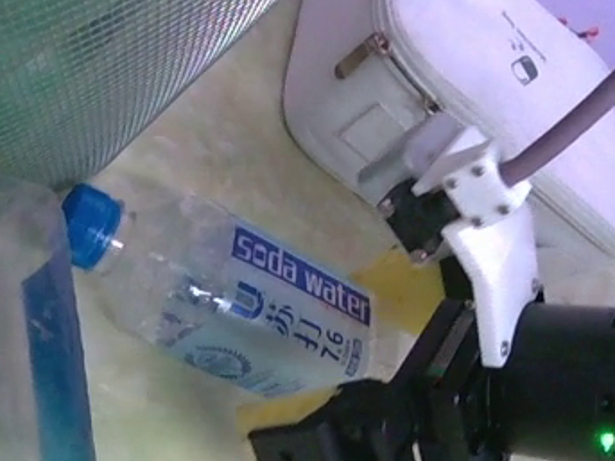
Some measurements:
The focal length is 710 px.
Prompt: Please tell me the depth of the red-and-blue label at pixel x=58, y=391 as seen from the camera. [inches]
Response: 8.3

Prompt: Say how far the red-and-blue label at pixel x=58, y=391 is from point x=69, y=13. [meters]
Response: 0.113

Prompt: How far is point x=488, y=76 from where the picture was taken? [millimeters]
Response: 446

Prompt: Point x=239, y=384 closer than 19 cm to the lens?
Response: No.

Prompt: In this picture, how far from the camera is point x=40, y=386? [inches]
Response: 8.3

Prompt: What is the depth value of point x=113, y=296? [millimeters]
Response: 287

